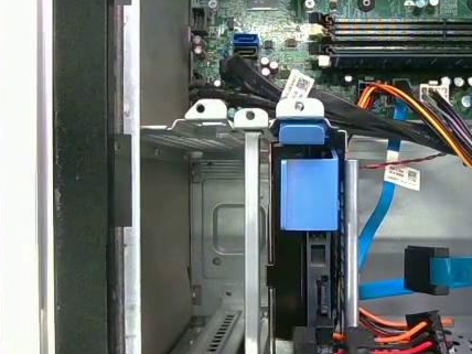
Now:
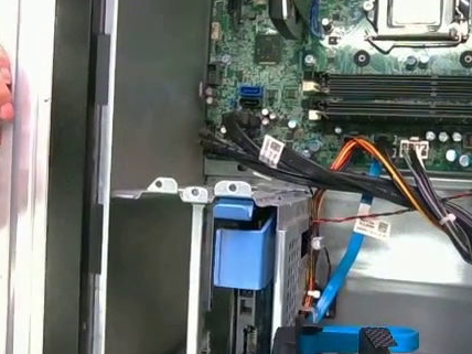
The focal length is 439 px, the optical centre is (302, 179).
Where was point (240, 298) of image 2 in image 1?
[310, 243]
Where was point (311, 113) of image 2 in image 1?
[321, 58]
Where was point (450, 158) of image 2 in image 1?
[466, 104]
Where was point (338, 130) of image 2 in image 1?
[348, 78]
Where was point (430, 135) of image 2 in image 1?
[445, 80]
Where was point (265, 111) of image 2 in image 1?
[264, 60]
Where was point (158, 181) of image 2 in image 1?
[199, 105]
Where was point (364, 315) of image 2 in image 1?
hidden
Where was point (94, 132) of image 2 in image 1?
[114, 41]
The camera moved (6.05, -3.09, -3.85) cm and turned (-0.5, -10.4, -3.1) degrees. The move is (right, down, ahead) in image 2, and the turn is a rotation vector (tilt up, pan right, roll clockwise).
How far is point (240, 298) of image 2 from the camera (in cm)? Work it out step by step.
In image 1: (310, 243)
Lens distortion: small
With the camera's turn undone = (310, 243) rotated by (0.5, 10.4, 3.1) degrees = (387, 243)
Shift in x = 387 - 240 = 147 px
Pixels from centre = 387 - 302 = 85 px
Depth = (focal length * move right - pixels from centre * move ahead) / shift = (439 * 6.05 - 85 * (-3.85)) / 147 = (2655.95 - (-327.25)) / 147 = 2983.2 / 147 = 20.3 cm
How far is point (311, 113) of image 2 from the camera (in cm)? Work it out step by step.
In image 1: (321, 58)
Lens distortion: small
With the camera's turn undone = (321, 58) rotated by (0.5, 10.4, 3.1) degrees = (409, 54)
Shift in x = 409 - 311 = 98 px
Pixels from centre = 409 - 302 = 107 px
Depth = (focal length * move right - pixels from centre * move ahead) / shift = (439 * 6.05 - 107 * (-3.85)) / 98 = (2655.95 - (-411.95)) / 98 = 3067.9 / 98 = 31.3 cm
